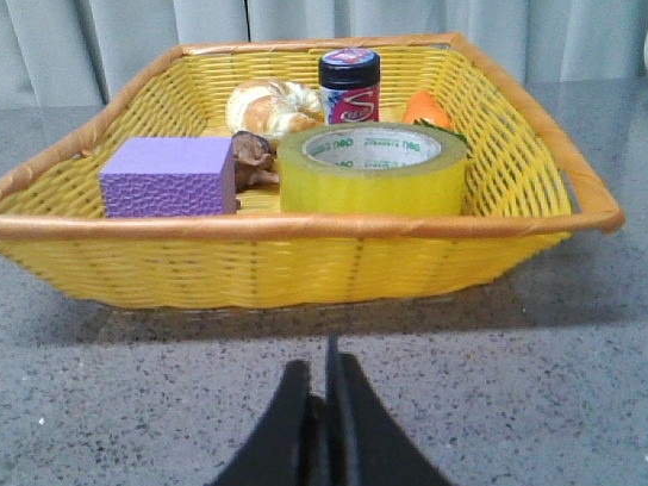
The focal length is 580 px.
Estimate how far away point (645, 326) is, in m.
0.270
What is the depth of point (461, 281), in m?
0.282
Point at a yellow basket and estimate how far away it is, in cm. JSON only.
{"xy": [279, 257], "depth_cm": 25.8}
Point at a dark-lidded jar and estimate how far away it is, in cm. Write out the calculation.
Position in the image: (349, 86)
Opposite edges: (319, 85), (378, 85)
Apparent size = 378 − 319 = 59 px
Physical size ≈ 4.5 cm
Distance = focal length × physical size / apparent size = 580 × 4.5 / 59 = 44.2 cm
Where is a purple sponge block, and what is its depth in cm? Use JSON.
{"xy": [166, 174], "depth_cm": 29.1}
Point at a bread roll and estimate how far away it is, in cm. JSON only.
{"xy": [272, 104], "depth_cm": 48.1}
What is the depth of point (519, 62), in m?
0.716
